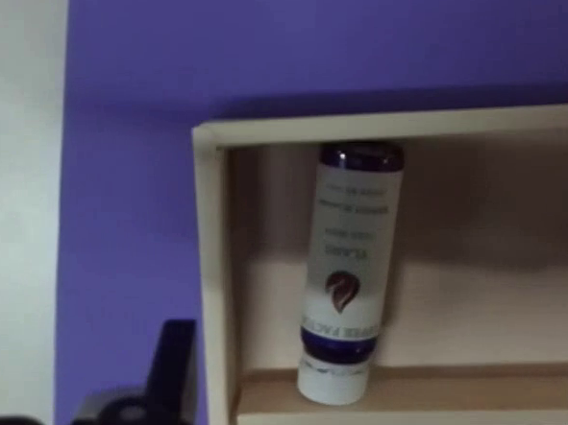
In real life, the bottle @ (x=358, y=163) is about 3.1 in long.
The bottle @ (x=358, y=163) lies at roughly 7.5 in from the camera.
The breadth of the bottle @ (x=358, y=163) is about 0.9 in.
